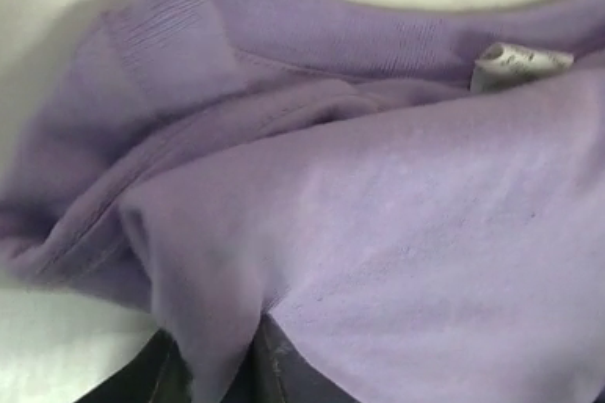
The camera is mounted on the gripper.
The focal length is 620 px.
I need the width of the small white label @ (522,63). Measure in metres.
0.010 m
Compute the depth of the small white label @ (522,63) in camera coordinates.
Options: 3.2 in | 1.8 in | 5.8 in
5.8 in
